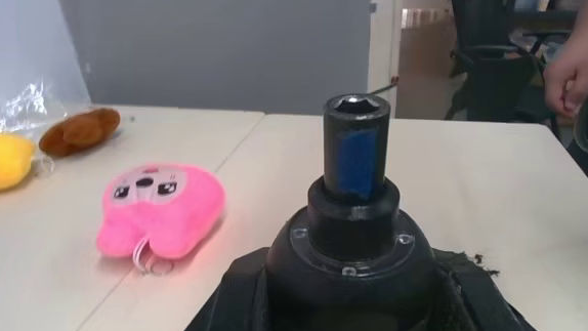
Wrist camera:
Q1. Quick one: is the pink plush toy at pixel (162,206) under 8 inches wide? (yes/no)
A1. Yes

